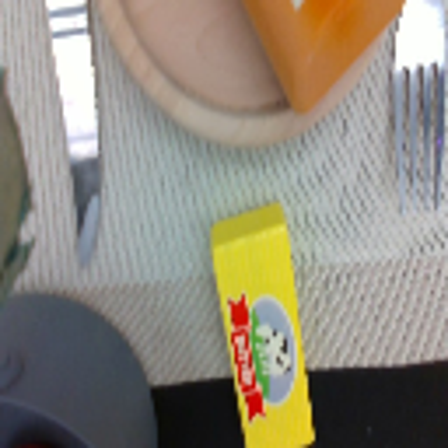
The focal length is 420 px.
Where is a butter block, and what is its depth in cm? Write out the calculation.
Pixel: (253, 274)
Edges: (230, 333), (299, 324)
Size in the image = sqrt((299 - 230)**2 + (333 - 324)**2) = 70 px
Real size ~ 3.2 cm
Distance from the camera = focal length * real size / size in the image = 420 * 3.2 / 70 = 19.2 cm
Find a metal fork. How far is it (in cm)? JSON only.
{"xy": [421, 36], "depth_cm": 17.6}
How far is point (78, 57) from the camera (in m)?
0.182
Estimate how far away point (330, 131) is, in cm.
19.0
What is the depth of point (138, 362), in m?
0.214
